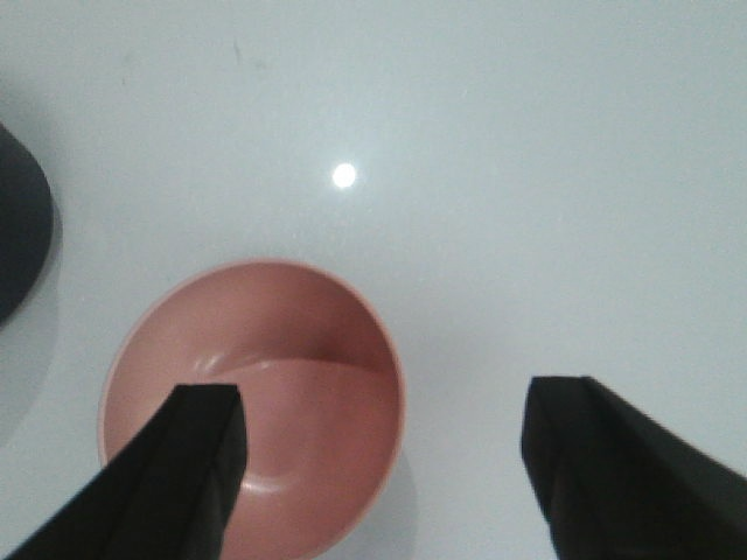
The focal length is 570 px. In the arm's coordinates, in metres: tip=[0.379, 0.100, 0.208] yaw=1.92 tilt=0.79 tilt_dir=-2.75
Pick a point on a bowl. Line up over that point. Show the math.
Bowl: pixel (278, 329)
Going straight down, the gripper lands at: (399, 488)
Error right in the picture ≈ -0.058 m
Error up in the picture ≈ 0.072 m
Picture right, in the arm's axes = (cos(yaw), sin(yaw)) = (cos(1.92), sin(1.92)) = (-0.342, 0.940)
Picture up, in the arm's axes = (-sin(yaw), cos(yaw)) = (-0.940, -0.342)
Move = error right × picture right + error up × picture up = -0.058 × (-0.342, 0.940) + 0.072 × (-0.940, -0.342) = (-0.048, -0.079) m
Target = tip + move = (0.379, 0.100) + (-0.048, -0.079) = (0.331, 0.021) m
Distance to move = √((-0.048)² + (-0.079)²) = 0.092 m
Already lined up (within 0.02 m)? 0.092 ≥ 0.02, so no
